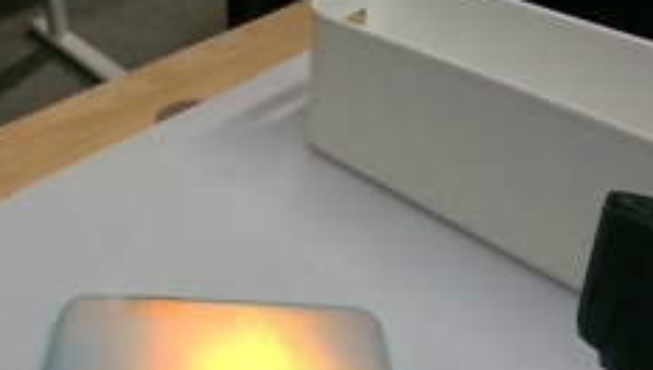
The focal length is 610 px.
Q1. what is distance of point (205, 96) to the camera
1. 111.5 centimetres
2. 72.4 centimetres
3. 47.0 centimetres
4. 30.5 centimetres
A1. 3

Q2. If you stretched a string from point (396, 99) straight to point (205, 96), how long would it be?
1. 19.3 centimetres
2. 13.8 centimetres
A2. 1

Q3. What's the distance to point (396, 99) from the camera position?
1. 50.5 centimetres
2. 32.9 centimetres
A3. 2

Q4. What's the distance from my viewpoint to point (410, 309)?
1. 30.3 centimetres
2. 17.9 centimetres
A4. 1

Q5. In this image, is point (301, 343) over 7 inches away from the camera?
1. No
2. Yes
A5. 2

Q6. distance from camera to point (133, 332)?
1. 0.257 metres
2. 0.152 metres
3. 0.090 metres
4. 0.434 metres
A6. 1

